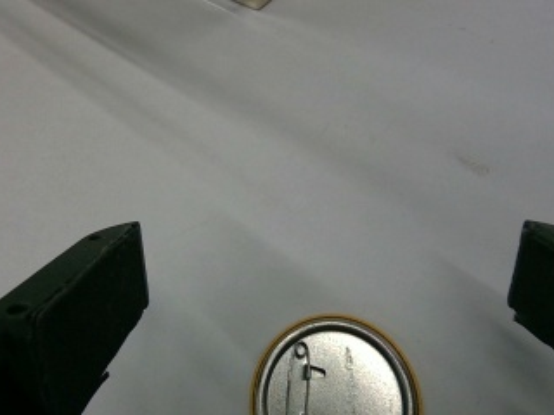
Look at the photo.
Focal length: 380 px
<question>Tell me whether the round silver pin badge near (x=336, y=367) is closer to the camera than the spot at pixel (x=21, y=135).
[A] Yes [B] No</question>
<answer>A</answer>
<question>Would the spot at pixel (x=407, y=37) be farther from the viewpoint than the spot at pixel (x=123, y=246)?
[A] Yes [B] No</question>
<answer>A</answer>
<question>So how far away from us is the spot at pixel (x=92, y=225) in this picture?
[A] 136 mm [B] 92 mm</question>
<answer>A</answer>
<question>Guess how far the spot at pixel (x=184, y=73) is from the lens.
[A] 317 mm [B] 170 mm</question>
<answer>B</answer>
<question>Which has the larger distance to the camera, the spot at pixel (x=341, y=291) or the spot at pixel (x=4, y=242)?
[A] the spot at pixel (x=4, y=242) [B] the spot at pixel (x=341, y=291)</question>
<answer>A</answer>
<question>what is distance between the spot at pixel (x=341, y=291) and the round silver pin badge near (x=336, y=367)
[A] 63 mm [B] 22 mm [C] 37 mm</question>
<answer>B</answer>
<question>what is distance between the spot at pixel (x=21, y=135) and the spot at pixel (x=407, y=37)
[A] 290 mm [B] 172 mm</question>
<answer>B</answer>
